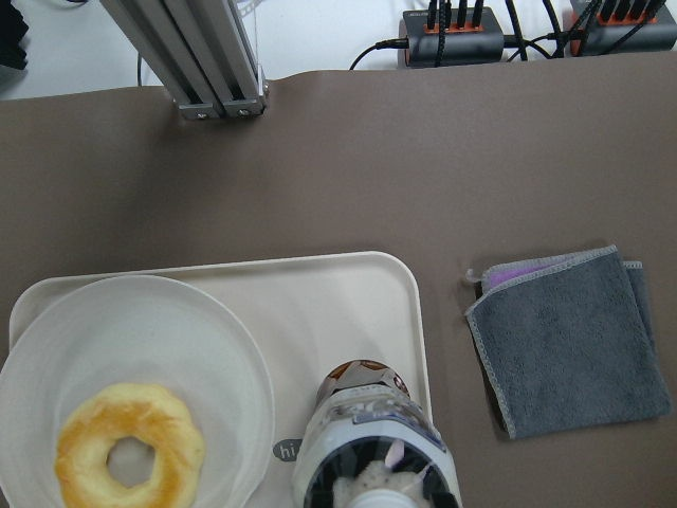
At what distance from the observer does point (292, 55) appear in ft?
1.675

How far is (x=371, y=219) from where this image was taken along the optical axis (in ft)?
1.261

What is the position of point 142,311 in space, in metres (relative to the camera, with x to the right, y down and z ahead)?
(-0.149, 0.045, 0.368)

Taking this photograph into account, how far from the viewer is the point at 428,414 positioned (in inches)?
14.07

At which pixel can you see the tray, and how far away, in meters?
[349, 286], 0.376 meters

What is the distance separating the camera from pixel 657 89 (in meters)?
0.397

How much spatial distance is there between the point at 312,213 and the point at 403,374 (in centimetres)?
14.2

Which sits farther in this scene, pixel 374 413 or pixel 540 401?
pixel 540 401

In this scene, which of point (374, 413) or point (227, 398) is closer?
point (374, 413)

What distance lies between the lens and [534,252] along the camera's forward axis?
381 millimetres

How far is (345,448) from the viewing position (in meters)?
0.202

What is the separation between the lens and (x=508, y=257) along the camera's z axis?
0.380 m

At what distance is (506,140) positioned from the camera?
1.287 ft

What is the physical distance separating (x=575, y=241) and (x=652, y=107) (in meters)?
0.130

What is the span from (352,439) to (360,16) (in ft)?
1.475

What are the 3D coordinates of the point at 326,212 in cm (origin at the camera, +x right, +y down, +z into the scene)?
(-1.1, -3.2, 38.5)

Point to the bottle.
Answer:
(369, 450)

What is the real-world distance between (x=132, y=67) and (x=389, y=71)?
28.7cm
